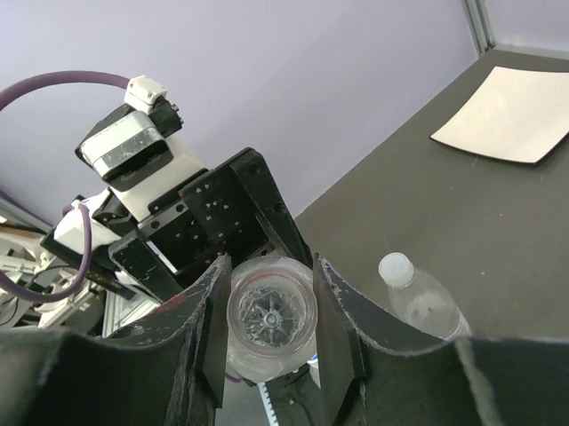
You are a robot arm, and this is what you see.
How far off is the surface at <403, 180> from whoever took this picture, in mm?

720 mm

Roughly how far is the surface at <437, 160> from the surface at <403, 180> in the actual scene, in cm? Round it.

8 cm

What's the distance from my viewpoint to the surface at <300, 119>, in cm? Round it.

79 cm

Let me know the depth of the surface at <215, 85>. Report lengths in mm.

692 mm

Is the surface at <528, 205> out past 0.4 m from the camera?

Yes

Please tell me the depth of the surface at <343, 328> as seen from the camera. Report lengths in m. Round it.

0.08 m

